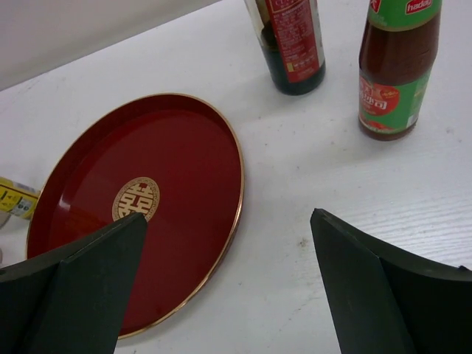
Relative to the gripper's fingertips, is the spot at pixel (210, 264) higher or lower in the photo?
lower

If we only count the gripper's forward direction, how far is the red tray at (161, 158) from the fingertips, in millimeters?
182 millimeters

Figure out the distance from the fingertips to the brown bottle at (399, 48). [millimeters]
163 millimeters

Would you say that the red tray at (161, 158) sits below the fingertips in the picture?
no

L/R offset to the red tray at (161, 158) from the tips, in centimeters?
left 9.2 centimeters

